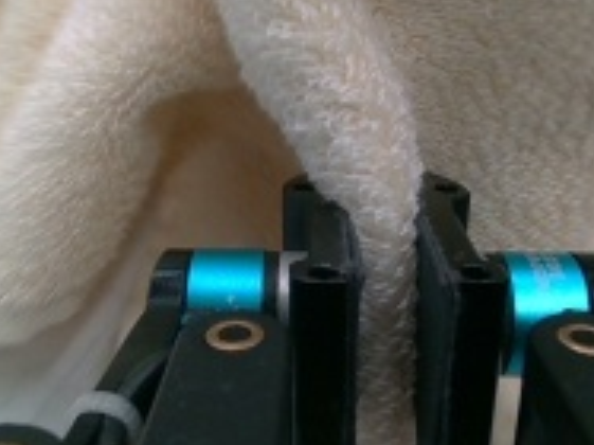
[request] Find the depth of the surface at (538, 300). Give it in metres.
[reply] 0.080 meters
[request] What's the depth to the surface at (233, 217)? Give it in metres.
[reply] 0.134 meters
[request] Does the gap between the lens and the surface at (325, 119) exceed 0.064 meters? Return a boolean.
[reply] true
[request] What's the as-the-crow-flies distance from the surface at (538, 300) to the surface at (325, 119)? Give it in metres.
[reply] 0.035 meters
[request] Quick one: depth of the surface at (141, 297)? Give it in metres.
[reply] 0.122 meters
